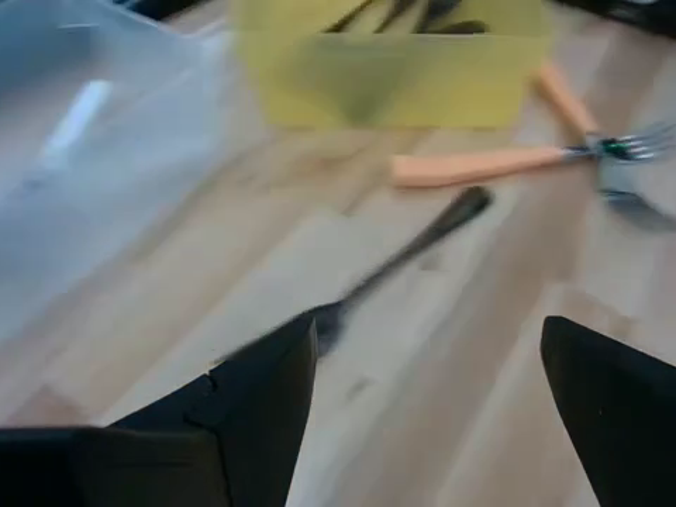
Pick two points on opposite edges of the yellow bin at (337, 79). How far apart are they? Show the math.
Real size ≈ 17.1 cm
Opposite edges: (244, 63), (540, 63)
Size in pixels = 540 - 244 = 296 px
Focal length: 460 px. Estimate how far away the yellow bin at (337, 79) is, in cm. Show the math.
Distance from the camera = focal length × real size / size in pixels = 460 × 17.1 / 296 = 26.6 cm
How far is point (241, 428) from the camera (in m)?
0.07
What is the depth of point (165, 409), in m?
0.06
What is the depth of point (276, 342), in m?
0.09
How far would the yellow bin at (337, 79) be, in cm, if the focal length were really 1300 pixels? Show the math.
Distance from the camera = focal length × real size / size in pixels = 1300 × 17.1 / 296 = 75.1 cm
